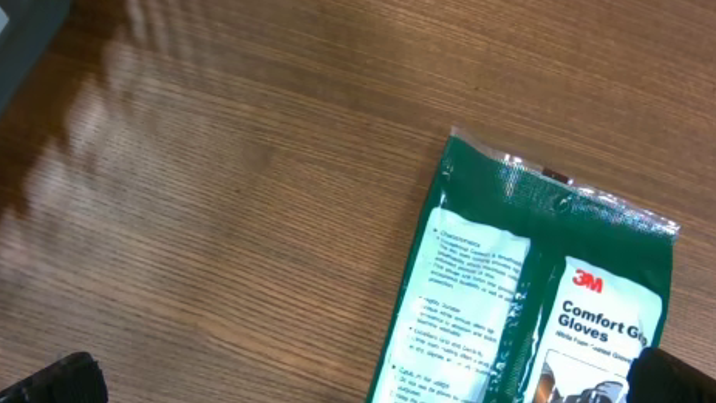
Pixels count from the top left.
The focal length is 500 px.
### Give the depth of the point at (2, 44) relative to the camera.
1. 22 cm 2. 13 cm
1

### is the point at (688, 382) nearer to camera compared to the point at (53, 2)
1. No 2. Yes
2

### How far off is the point at (286, 36) from whoever took this picture?
1. 3 cm 2. 14 cm 3. 28 cm 4. 7 cm
3

